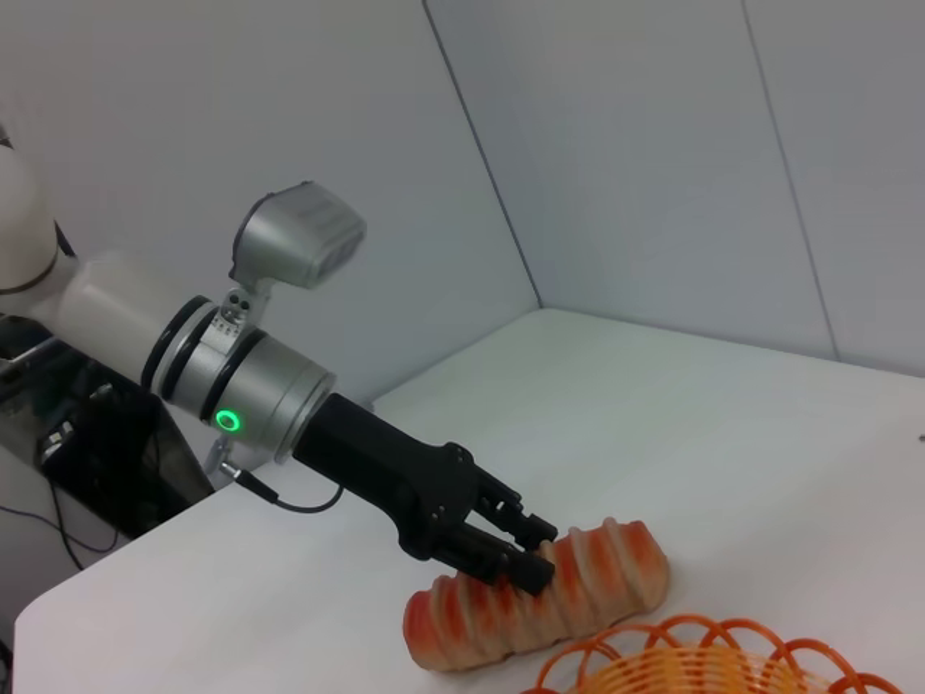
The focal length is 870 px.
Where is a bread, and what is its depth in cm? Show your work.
Location: (614, 561)
Opposite edges: (406, 645), (662, 552)
Size in the image = sqrt((662 - 406)**2 + (645 - 552)**2) = 272 px
Actual size ~ 14.5 cm
Distance from the camera = focal length * actual size / size in the image = 870 * 14.5 / 272 = 46.4 cm
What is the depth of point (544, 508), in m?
0.604
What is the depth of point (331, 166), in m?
0.885
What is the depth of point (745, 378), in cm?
65.8
